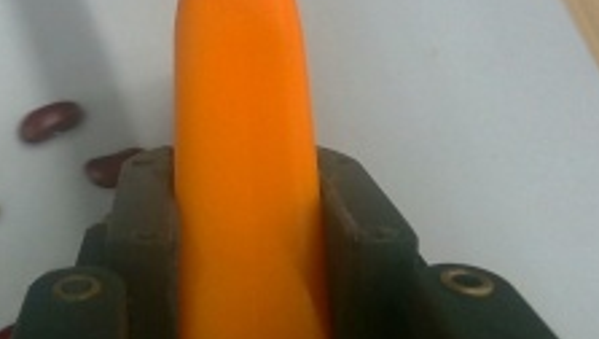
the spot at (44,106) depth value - 138 mm
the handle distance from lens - 82 mm
